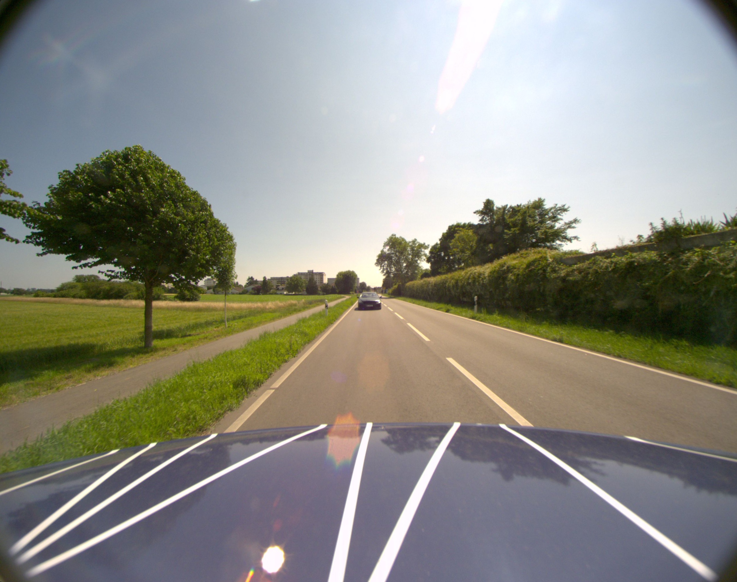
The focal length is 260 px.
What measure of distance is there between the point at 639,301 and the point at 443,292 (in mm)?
19081

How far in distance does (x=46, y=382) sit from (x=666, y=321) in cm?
1601

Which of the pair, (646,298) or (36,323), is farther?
(36,323)

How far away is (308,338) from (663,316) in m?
9.64

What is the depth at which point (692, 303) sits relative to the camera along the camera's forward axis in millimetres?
5819

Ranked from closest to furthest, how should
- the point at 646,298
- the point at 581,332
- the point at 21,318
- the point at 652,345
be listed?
the point at 652,345
the point at 646,298
the point at 581,332
the point at 21,318

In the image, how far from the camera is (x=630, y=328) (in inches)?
298

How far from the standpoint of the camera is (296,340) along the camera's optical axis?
8021 mm

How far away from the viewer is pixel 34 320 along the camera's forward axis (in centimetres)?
2526

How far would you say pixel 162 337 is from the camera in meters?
15.0

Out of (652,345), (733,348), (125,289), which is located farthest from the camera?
(125,289)

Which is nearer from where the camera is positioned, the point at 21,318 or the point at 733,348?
the point at 733,348

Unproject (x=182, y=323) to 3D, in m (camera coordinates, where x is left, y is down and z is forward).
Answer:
(13.40, 2.13, 18.49)

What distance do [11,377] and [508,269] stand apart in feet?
67.7

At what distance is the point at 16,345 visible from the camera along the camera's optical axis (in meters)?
11.9

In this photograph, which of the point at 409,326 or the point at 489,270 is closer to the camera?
the point at 409,326

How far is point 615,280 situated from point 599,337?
1.81 metres

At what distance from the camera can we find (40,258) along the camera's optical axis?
8.93 meters

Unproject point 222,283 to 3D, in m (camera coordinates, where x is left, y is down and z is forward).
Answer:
(9.87, -0.68, 17.32)

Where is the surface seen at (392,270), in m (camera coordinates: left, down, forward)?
(-5.61, -5.76, 64.35)

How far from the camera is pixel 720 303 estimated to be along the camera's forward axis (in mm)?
5335

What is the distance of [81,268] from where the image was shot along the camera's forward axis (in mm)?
9366

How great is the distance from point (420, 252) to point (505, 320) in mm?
48425
